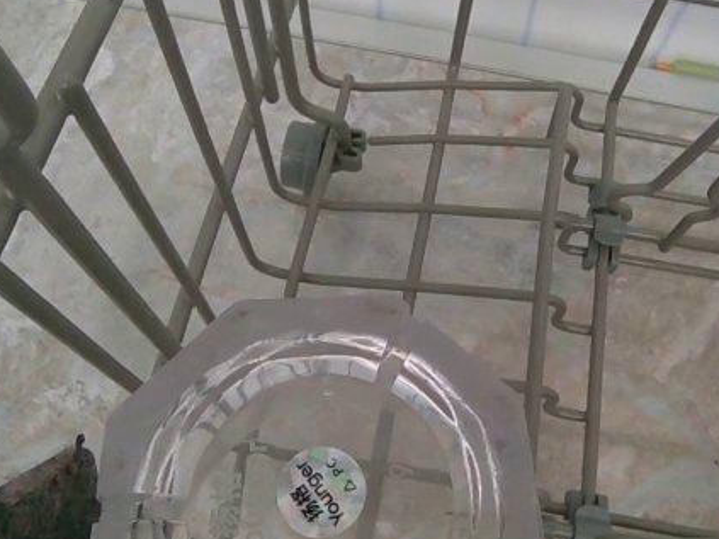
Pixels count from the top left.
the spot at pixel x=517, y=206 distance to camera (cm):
28.1
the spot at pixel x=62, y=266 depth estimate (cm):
27.4
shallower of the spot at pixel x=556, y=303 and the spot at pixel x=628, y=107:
spot at pixel x=556, y=303
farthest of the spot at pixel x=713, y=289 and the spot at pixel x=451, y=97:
spot at pixel x=451, y=97
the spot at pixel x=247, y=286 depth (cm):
26.8
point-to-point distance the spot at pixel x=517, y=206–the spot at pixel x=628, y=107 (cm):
8.1
